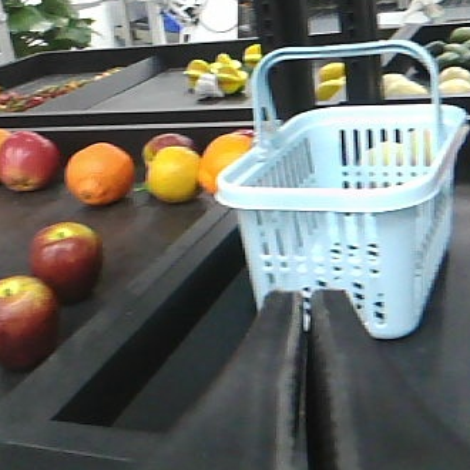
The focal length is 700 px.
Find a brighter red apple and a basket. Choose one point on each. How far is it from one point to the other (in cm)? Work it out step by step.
Brighter red apple: at (14, 315), depth ≈ 62.2 cm
Basket: at (341, 191), depth ≈ 55.8 cm
Gap across the image ≈ 30.3 cm
Depth gap = 62.2 - 55.8 = 6.4 cm
Straight-line distance = sqrt(gap across the image^2 + depth gap^2) = sqrt(30.3^2 + 6.4^2) = 31.0 cm
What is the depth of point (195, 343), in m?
0.637
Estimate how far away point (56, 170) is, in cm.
117.5
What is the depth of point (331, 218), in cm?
59.1
